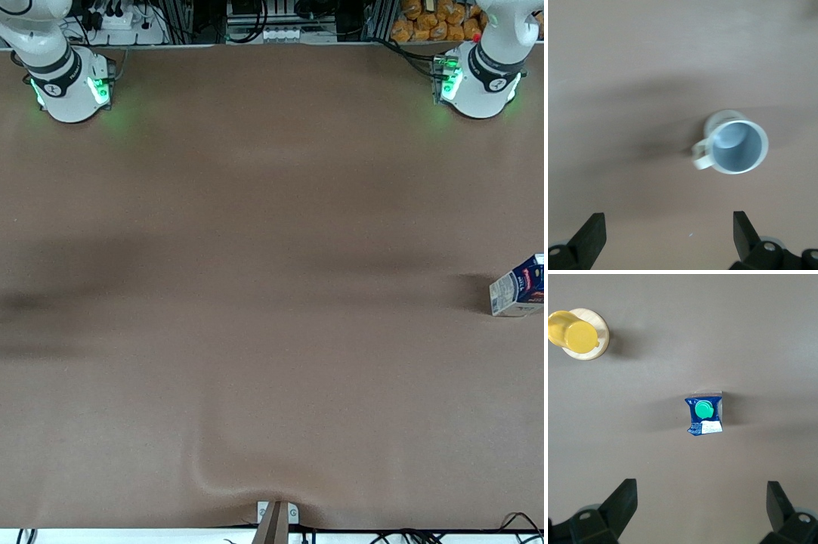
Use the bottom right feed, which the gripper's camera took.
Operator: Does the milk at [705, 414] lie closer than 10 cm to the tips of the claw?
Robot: no
